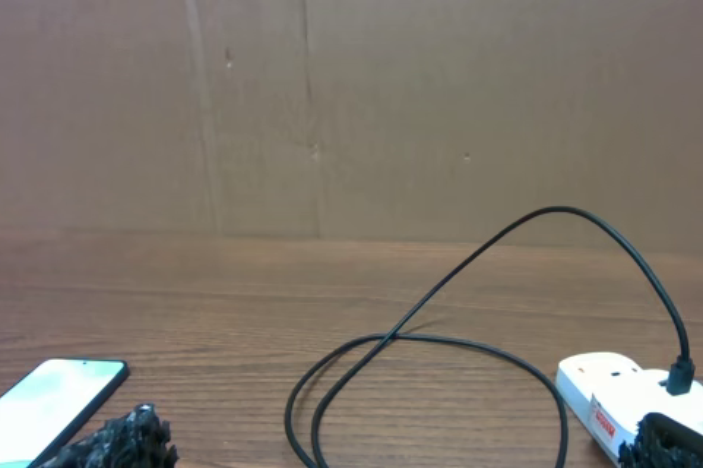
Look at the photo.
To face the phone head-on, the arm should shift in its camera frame down.
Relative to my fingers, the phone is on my left.
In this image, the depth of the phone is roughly 320 mm.
